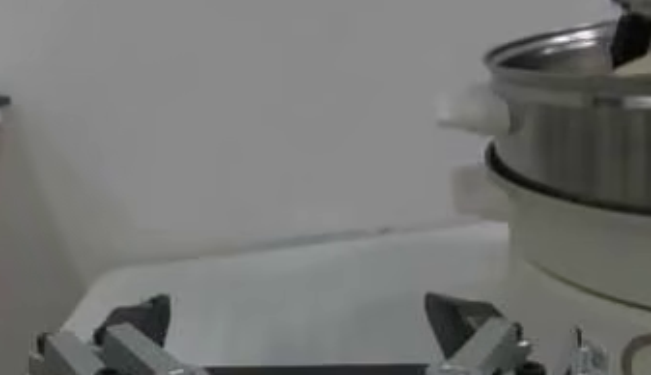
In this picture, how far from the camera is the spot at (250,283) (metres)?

0.654 m

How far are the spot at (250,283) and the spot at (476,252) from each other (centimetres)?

23.3 cm

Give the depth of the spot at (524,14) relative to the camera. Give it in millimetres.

684 mm

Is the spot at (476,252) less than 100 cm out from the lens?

yes

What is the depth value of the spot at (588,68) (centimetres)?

52.6 cm

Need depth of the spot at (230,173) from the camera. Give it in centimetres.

72.8 cm

